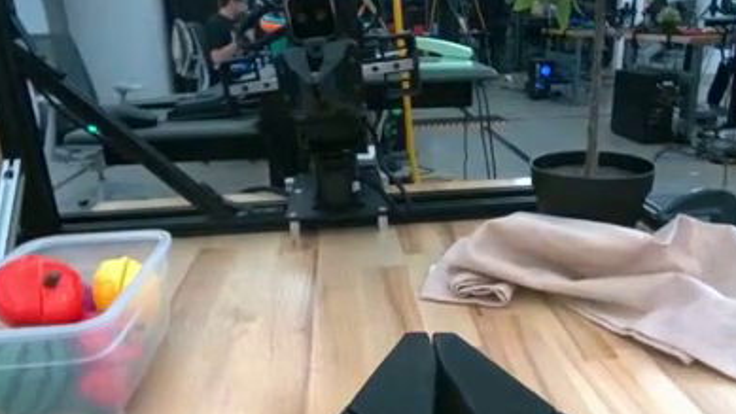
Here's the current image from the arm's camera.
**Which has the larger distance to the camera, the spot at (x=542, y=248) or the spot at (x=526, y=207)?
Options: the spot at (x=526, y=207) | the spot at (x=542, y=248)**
the spot at (x=526, y=207)

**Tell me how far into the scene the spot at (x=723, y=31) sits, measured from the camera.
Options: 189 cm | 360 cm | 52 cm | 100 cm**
360 cm

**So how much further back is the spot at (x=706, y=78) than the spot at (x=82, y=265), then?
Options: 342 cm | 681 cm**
342 cm

